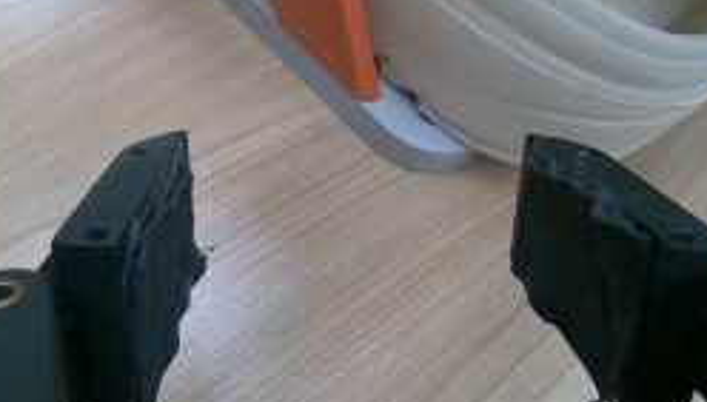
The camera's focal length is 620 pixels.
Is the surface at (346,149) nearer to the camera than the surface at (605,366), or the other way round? the surface at (605,366)
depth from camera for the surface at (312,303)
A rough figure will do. 16 centimeters
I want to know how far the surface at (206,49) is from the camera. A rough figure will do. 19 centimeters
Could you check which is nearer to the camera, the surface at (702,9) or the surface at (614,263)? the surface at (614,263)
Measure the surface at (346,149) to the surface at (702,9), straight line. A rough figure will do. 10 centimeters
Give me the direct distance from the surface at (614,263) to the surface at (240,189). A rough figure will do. 11 centimeters
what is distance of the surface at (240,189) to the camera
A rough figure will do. 17 centimeters
